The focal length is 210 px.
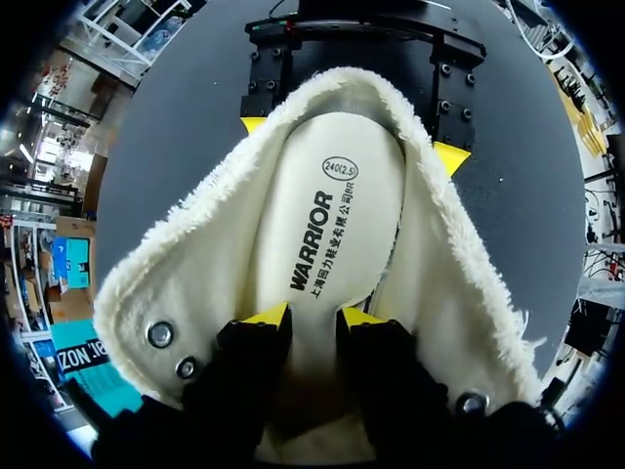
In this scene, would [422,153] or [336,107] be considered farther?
[336,107]

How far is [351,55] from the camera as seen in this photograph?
122 mm

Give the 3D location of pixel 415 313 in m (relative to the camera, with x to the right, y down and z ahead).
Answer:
(0.040, 0.033, 0.070)

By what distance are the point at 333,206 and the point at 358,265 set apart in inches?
1.19

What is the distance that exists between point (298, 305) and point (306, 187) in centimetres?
5.9

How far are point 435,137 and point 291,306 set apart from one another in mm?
110

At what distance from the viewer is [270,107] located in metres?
0.093

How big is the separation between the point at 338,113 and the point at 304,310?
10.1 centimetres

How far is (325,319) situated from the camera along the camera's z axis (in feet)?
0.322

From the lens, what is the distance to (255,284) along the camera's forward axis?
0.333 feet

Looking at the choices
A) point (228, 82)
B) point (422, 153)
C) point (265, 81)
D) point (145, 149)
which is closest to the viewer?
point (422, 153)

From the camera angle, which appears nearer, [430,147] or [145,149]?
[430,147]

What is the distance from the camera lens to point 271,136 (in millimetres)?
77

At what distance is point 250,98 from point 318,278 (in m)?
0.103

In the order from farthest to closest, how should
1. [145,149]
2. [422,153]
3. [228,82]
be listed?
[145,149] > [228,82] > [422,153]

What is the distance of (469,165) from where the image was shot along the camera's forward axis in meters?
0.102

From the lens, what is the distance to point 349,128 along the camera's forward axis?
92mm

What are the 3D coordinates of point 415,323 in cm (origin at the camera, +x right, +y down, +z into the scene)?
(4.0, 3.7, 6.8)

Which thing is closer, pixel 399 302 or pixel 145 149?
pixel 399 302

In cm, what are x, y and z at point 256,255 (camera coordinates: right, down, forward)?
(-3.0, 1.3, 10.3)

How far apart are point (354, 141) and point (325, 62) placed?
0.324 feet

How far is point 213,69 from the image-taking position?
156 millimetres

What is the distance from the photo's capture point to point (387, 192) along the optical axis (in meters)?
0.092
